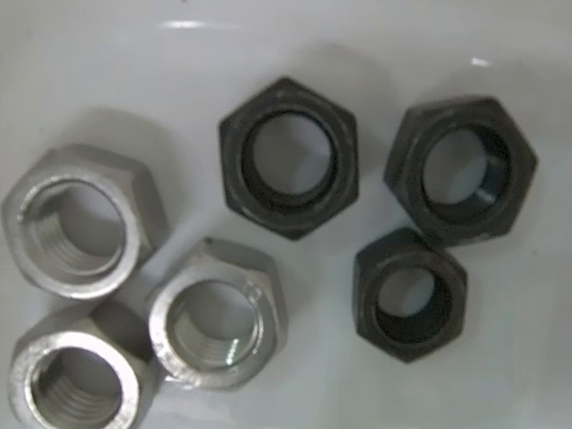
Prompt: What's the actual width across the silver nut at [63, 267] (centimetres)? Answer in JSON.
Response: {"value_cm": 2.7}

